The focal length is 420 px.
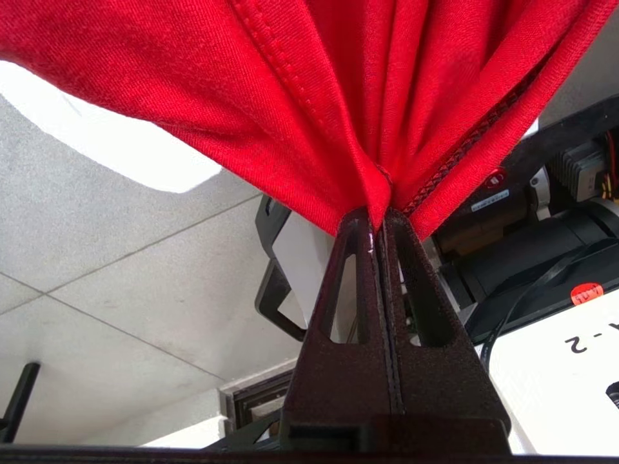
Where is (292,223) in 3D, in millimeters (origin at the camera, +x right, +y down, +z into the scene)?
(-15, -7, 391)

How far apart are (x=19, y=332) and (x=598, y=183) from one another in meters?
1.044

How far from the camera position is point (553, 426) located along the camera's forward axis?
8.93 inches

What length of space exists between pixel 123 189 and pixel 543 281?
1.868ft

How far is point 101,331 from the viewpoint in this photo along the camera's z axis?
91.7 centimetres

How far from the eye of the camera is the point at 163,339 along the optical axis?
39.23 inches

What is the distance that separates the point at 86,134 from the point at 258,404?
48.77 inches

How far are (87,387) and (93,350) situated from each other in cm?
20.3

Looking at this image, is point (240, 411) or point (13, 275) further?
point (240, 411)

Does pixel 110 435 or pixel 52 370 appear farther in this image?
pixel 110 435

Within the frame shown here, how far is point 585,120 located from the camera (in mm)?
355

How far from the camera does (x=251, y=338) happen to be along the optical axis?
108.9cm

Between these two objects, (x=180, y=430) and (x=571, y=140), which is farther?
(x=180, y=430)

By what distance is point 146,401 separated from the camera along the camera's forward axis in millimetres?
1247

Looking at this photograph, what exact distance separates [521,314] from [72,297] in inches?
31.13

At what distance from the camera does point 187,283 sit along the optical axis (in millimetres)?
848

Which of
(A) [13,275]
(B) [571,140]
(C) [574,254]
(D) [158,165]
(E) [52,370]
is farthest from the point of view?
(E) [52,370]

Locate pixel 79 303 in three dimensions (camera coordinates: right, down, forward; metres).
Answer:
(-0.439, 0.137, 0.825)

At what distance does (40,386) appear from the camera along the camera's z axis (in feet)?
3.429

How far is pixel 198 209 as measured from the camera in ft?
2.278

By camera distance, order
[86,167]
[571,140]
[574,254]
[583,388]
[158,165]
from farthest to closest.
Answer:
[86,167], [571,140], [574,254], [583,388], [158,165]

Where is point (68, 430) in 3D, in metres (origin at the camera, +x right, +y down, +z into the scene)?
(-0.721, 0.597, 1.287)

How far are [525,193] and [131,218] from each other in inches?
22.59
